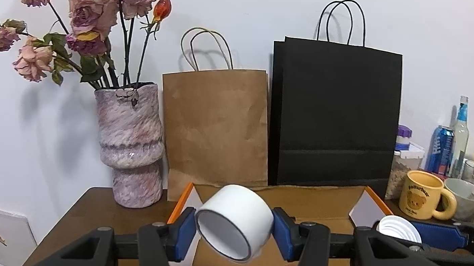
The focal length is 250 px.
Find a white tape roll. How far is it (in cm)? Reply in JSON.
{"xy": [235, 222], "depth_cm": 12.5}
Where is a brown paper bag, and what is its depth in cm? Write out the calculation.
Position in the image: (216, 129)
Endpoints: (163, 114), (266, 111)
Span in pixels = √((266 − 163)² + (114 − 111)²) = 103 px
Physical span ≈ 20.5 cm
Distance from the camera = focal length × physical span / span in pixels = 250 × 20.5 / 103 = 49.8 cm
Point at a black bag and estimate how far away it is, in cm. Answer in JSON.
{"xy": [336, 96], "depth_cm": 42.0}
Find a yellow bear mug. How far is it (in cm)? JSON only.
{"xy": [424, 188], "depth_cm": 39.8}
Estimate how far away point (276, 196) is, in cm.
43.8
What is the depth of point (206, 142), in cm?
48.3
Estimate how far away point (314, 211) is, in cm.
44.4
